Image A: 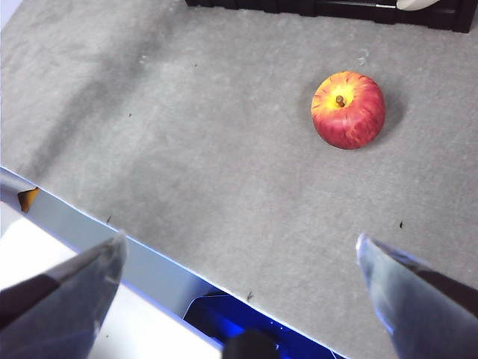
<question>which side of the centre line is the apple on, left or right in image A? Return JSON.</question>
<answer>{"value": "right"}</answer>
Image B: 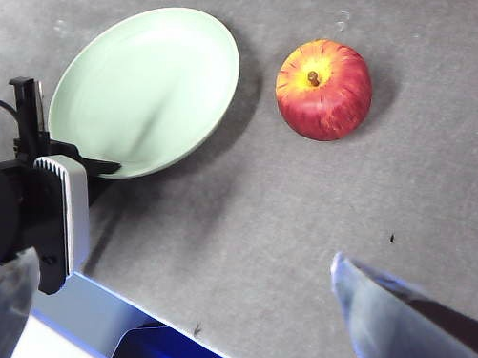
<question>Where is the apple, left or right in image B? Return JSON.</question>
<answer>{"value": "right"}</answer>
